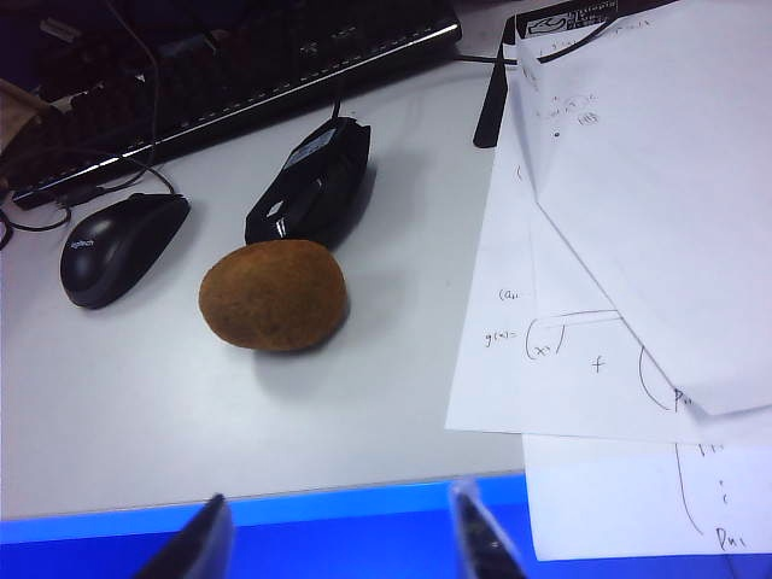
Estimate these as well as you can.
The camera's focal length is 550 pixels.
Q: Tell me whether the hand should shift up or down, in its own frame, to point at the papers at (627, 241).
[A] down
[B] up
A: A
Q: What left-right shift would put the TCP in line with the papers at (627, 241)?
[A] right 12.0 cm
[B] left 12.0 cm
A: A
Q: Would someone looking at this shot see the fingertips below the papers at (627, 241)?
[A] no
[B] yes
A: B
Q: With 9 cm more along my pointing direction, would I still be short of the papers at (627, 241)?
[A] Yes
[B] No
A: A
